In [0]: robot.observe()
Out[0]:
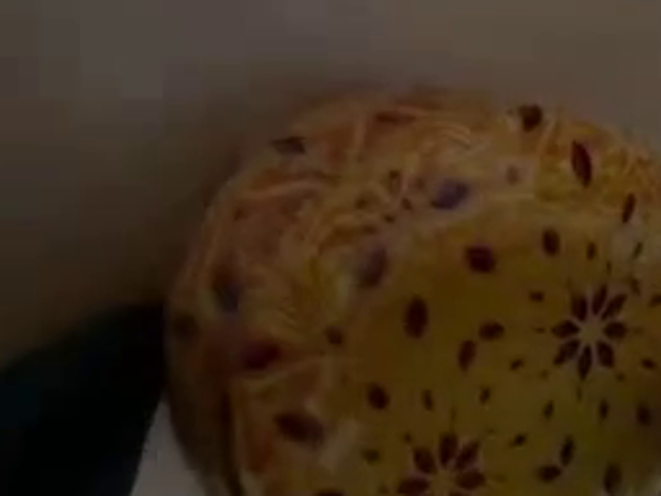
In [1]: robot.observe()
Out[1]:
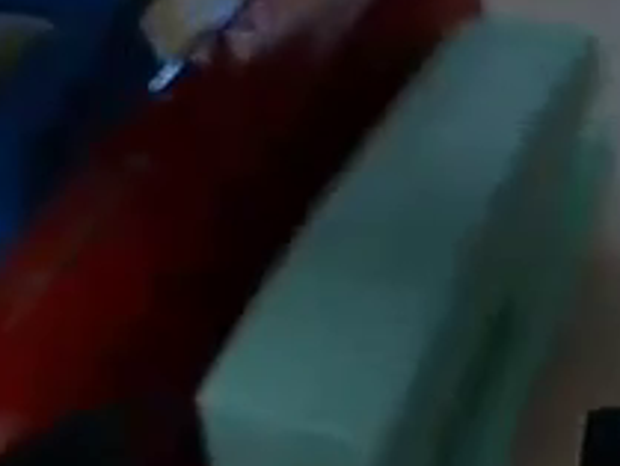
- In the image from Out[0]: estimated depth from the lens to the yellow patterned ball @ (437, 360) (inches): 3
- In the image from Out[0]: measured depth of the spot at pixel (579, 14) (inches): 5
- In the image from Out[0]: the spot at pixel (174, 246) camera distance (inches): 4
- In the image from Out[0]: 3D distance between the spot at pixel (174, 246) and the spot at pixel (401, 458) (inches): 2
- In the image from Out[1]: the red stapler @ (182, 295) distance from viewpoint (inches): 6
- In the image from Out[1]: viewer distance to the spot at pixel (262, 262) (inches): 6
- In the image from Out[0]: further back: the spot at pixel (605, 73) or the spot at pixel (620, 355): spot at pixel (605, 73)
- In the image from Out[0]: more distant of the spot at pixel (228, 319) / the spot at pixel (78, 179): spot at pixel (78, 179)
